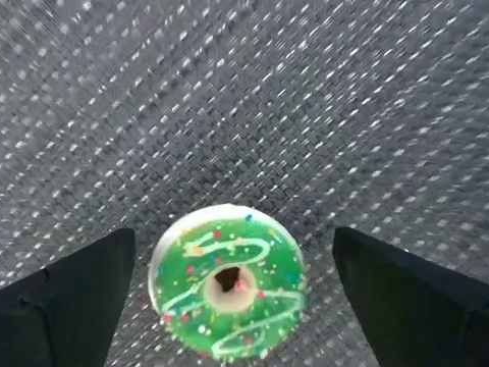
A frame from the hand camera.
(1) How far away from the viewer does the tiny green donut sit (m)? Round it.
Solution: 0.10 metres.
